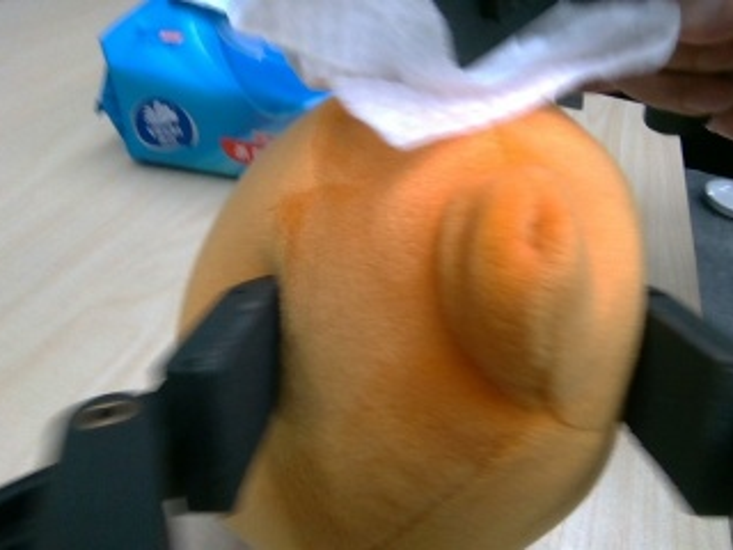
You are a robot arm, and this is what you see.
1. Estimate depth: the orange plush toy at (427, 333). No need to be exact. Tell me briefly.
Maybe 0.08 metres.
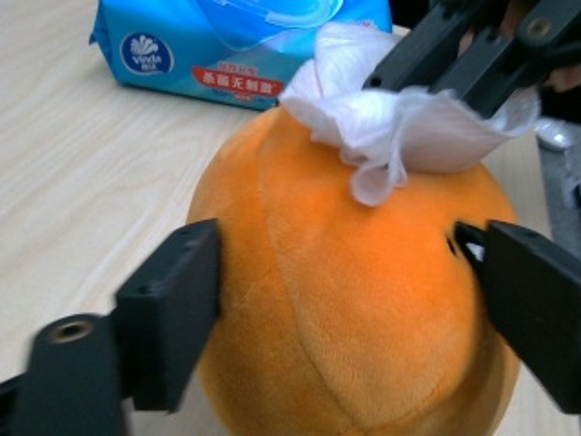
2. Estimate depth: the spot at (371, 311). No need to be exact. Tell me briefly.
Maybe 0.09 metres.
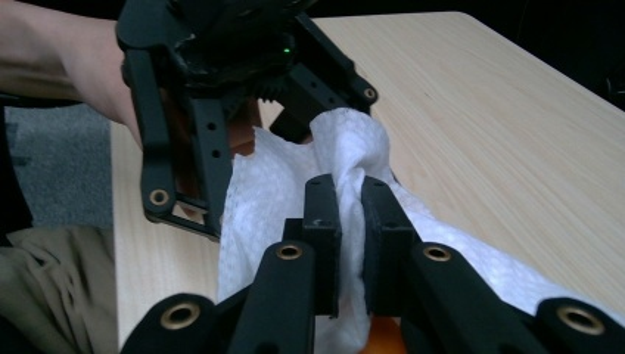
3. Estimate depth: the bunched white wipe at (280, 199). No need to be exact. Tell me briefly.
Maybe 0.10 metres.
